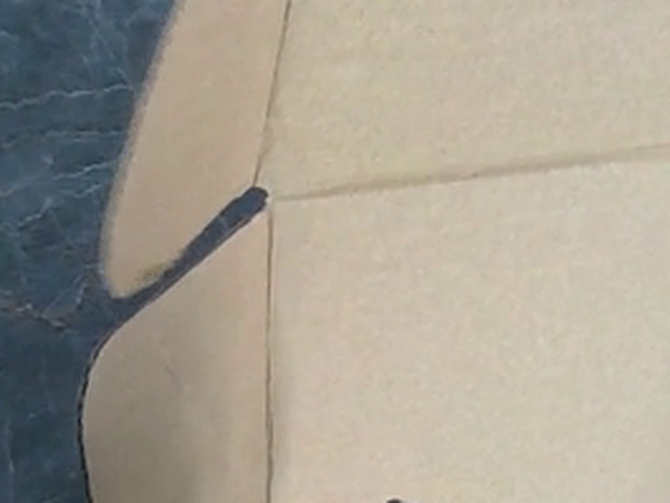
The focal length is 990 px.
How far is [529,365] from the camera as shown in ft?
0.687

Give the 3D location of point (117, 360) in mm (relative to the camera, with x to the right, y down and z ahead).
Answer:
(-32, 16, 141)

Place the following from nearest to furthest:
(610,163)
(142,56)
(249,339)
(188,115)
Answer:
(188,115), (249,339), (610,163), (142,56)

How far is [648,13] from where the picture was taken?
0.192 m

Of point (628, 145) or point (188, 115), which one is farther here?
point (628, 145)

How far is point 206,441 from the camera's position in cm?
16.0

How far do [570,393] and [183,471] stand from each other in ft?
0.317

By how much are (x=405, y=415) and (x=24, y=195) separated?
0.108 metres

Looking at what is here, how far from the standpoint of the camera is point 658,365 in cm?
23.2

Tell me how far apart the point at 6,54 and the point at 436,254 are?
0.381ft

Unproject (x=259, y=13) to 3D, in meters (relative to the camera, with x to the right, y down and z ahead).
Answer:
(-0.011, -0.033, 0.144)

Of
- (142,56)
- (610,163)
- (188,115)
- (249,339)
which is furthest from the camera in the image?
(142,56)

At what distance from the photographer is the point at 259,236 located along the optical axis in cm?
16.2

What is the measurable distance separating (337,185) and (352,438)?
0.048 meters

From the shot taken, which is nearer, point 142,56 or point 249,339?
point 249,339

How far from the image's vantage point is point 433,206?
18.4cm

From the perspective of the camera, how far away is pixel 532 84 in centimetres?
18.6

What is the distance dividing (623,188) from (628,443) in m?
0.061

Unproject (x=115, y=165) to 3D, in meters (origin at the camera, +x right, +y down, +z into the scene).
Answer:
(-0.057, -0.022, 0.255)

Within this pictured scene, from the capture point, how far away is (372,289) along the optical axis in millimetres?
181

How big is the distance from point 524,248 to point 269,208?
6.1 cm

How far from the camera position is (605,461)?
9.05 inches
